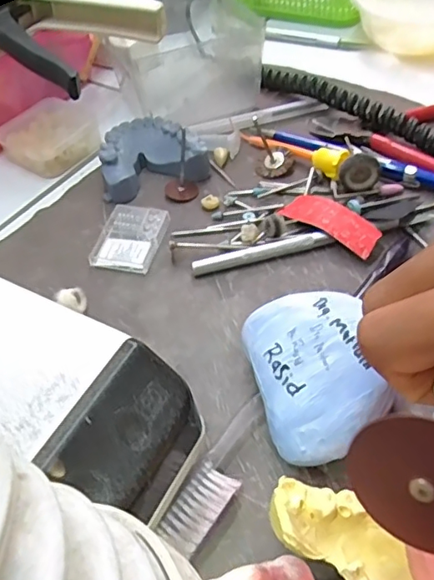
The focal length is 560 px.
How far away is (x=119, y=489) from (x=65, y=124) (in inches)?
11.36

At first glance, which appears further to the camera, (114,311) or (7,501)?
(114,311)

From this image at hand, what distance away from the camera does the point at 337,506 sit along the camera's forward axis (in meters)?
0.196

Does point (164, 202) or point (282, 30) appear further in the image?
point (282, 30)

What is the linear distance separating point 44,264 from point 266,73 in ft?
0.721

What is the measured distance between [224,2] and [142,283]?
24.2cm

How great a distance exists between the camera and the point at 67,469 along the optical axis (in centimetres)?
16.8

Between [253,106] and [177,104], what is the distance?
0.058 m

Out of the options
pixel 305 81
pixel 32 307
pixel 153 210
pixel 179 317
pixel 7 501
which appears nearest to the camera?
pixel 7 501

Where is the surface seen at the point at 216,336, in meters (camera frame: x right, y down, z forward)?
(0.000, 0.022, 0.274)

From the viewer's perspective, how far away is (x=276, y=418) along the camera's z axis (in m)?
0.225

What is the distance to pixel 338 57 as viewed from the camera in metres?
0.447

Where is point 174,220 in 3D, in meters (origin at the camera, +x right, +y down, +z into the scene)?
(-0.025, -0.041, 0.328)

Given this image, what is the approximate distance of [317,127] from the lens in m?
0.375

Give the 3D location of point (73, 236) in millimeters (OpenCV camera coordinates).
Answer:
(-85, -31, 328)

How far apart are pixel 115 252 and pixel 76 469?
0.520 feet

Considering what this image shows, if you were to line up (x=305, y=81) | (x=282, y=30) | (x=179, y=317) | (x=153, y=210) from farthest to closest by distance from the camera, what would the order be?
(x=282, y=30) → (x=305, y=81) → (x=153, y=210) → (x=179, y=317)

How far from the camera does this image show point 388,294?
176mm

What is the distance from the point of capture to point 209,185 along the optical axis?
0.349m

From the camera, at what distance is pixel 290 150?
350mm

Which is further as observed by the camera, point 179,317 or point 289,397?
point 179,317

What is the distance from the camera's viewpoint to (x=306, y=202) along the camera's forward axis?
1.044 ft

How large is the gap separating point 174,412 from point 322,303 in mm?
82
